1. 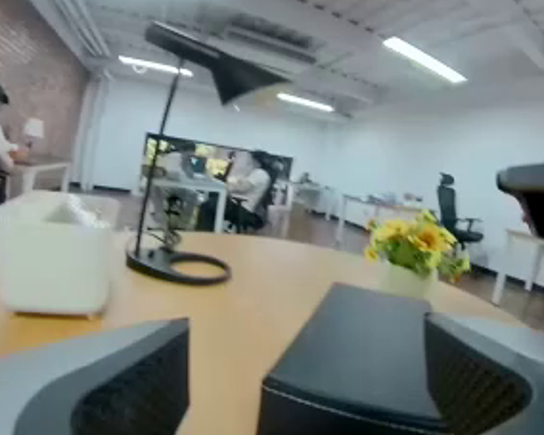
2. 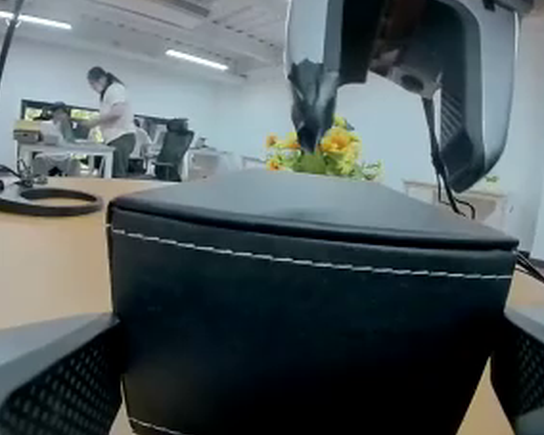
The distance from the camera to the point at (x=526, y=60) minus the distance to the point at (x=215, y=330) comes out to 2.06 meters.
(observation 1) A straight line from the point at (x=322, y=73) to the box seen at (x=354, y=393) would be 4.89 meters long.
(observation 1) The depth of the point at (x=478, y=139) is 2.97 meters.
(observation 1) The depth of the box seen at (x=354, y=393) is 0.17 meters.
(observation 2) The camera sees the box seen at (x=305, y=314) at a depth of 0.09 meters.
